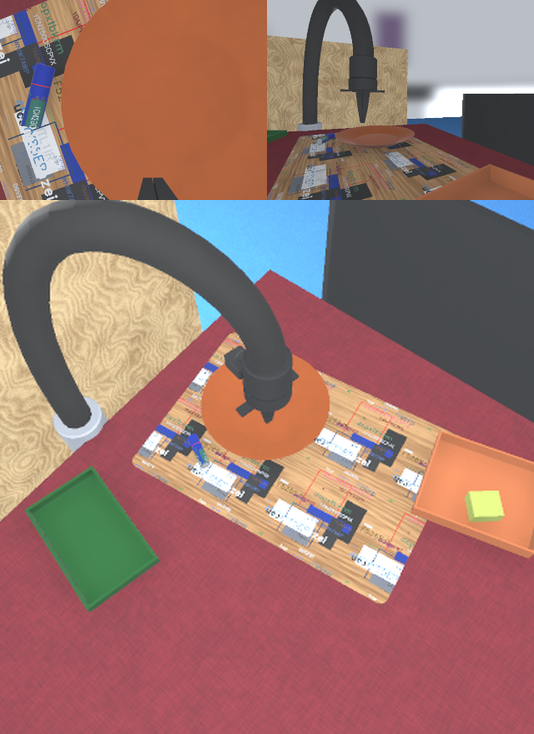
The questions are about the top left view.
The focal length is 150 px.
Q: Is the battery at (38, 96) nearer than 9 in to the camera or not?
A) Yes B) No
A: A
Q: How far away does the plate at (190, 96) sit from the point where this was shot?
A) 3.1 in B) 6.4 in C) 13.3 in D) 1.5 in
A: B
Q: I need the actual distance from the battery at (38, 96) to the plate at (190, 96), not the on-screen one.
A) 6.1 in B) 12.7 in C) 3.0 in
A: A
